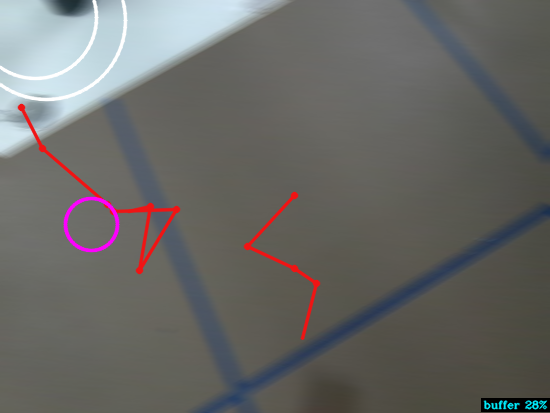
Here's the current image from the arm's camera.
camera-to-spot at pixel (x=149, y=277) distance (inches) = 17.9
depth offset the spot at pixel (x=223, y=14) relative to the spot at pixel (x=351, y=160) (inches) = 7.4
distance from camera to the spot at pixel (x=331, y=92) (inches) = 19.3
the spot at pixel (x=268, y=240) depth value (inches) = 17.6
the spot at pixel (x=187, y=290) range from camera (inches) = 17.5
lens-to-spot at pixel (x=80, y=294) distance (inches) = 18.1
